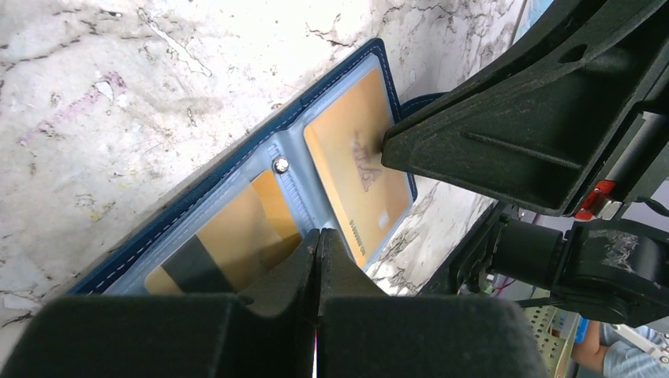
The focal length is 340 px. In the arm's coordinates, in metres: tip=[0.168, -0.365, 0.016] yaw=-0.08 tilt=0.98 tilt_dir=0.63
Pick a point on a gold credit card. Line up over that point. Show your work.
Gold credit card: at (368, 192)
Where the gripper would land: (308, 230)
Gap right in the image ≈ 0.035 m
Gap up in the image ≈ 0.011 m
Image right, in the arm's axes = (cos(yaw), sin(yaw)) = (cos(-0.08), sin(-0.08)) = (0.997, -0.080)
Image up, in the arm's axes = (-sin(yaw), cos(yaw)) = (0.080, 0.997)
Move = gap right * image right + gap up * image up = 0.035 * (0.997, -0.080) + 0.011 * (0.080, 0.997) = (0.036, 0.008) m
Goal = tip + move = (0.168, -0.365) + (0.036, 0.008) = (0.204, -0.357) m
Distance to move = sqrt(0.036^2 + 0.008^2) = 0.037 m
Lined up already (within 0.02 m)? 0.037 >= 0.02, so no
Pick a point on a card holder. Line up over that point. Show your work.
Card holder: at (193, 252)
Where the gripper would land: (308, 230)
Gap right in the image ≈ -0.056 m
Gap up in the image ≈ 0.013 m, after correcting for the viewing angle (in raw pixels, the point is below the landing spot)
Image right, in the arm's axes = (cos(yaw), sin(yaw)) = (cos(-0.08), sin(-0.08)) = (0.997, -0.080)
Image up, in the arm's axes = (-sin(yaw), cos(yaw)) = (0.080, 0.997)
Move = gap right * image right + gap up * image up = -0.056 * (0.997, -0.080) + 0.013 * (0.080, 0.997) = (-0.055, 0.017) m
Goal = tip + move = (0.168, -0.365) + (-0.055, 0.017) = (0.113, -0.348) m
Distance to move = sqrt((-0.055)^2 + 0.017^2) = 0.058 m
Lined up already (within 0.02 m)? 0.058 >= 0.02, so no
